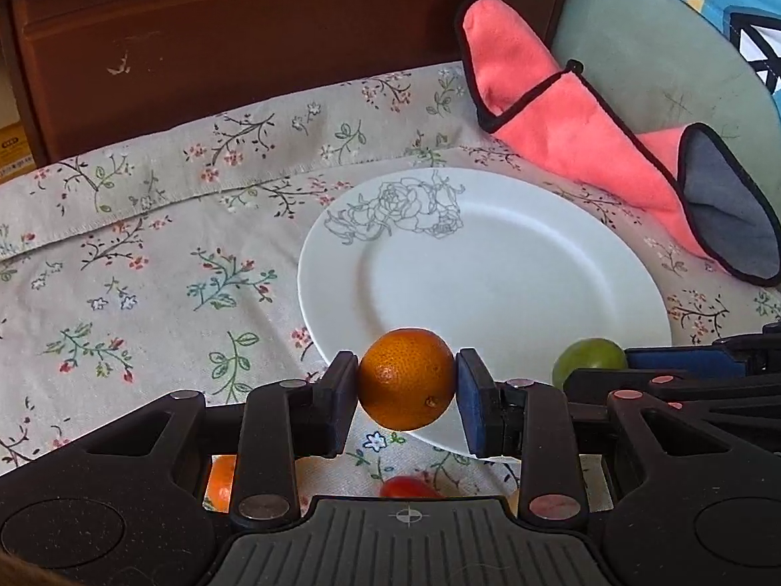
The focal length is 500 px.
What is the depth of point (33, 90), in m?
0.232
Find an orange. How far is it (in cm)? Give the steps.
Location: (408, 369)
Endpoints: (406, 329), (406, 430)
Size in pixels = 430 − 329 = 101 px
Physical size ≈ 3.0 cm
Distance from the camera = focal length × physical size ÷ size in pixels = 500 × 3.0 ÷ 101 = 14.9 cm
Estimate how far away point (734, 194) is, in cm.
32.8
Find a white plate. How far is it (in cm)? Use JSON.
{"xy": [489, 261], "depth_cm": 28.5}
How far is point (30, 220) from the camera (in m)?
0.235
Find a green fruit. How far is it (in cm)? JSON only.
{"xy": [593, 351], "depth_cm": 18.5}
